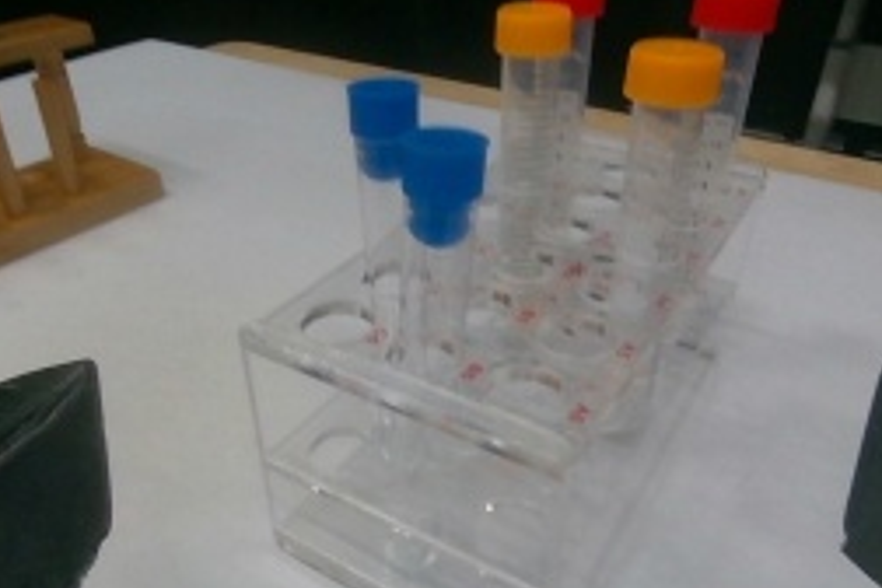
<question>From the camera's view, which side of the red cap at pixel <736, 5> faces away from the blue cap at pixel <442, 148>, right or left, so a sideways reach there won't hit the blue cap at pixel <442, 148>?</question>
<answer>right</answer>
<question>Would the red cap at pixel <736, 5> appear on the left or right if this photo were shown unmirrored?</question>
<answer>right</answer>
